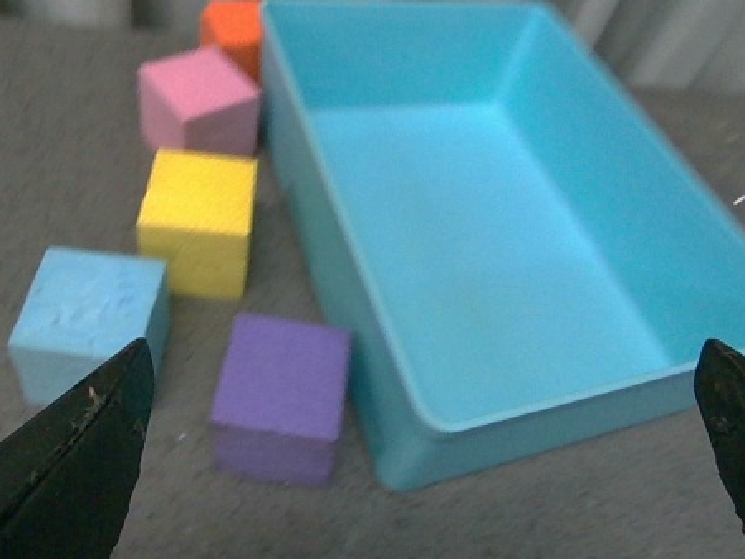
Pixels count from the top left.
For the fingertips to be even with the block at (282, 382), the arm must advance 5.7in.
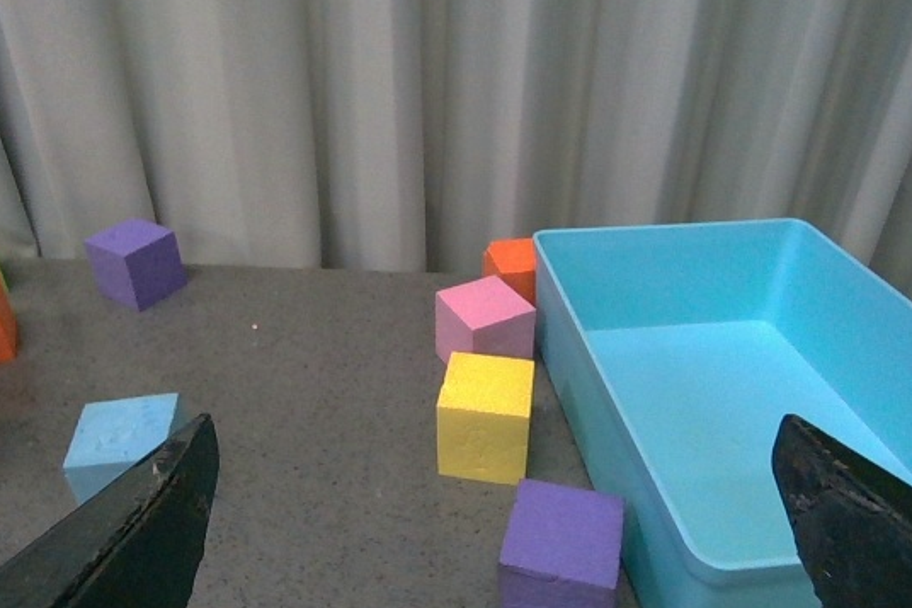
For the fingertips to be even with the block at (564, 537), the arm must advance 6.2in.
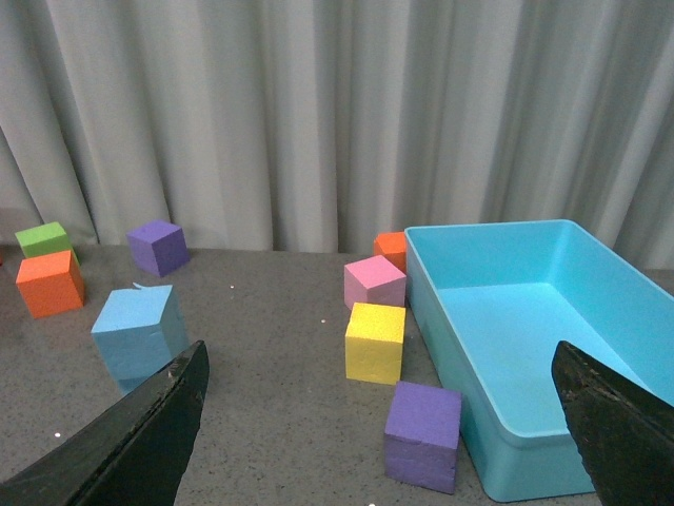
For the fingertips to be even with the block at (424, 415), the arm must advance 6.2in.
